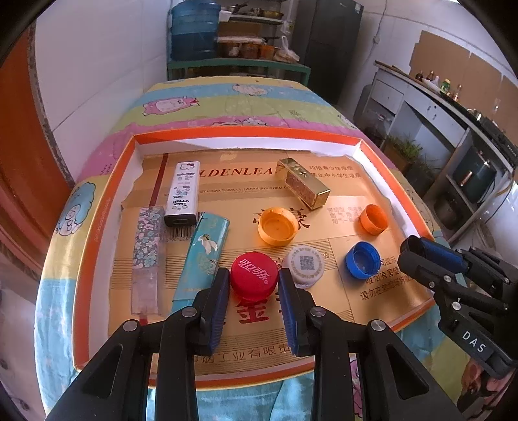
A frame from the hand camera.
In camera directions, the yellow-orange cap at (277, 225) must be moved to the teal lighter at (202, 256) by 53 mm to the left, 20 mm down and 31 mm back.
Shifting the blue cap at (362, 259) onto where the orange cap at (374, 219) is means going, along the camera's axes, 32 mm to the right, 35 mm up and 30 mm forward.
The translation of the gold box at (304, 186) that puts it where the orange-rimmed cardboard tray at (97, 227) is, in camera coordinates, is 163 mm to the left, 36 mm down and 59 mm back.
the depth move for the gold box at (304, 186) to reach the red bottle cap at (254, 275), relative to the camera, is closer
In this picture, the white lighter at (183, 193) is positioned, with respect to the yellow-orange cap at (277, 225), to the left.
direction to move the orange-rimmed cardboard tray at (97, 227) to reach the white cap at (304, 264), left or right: right
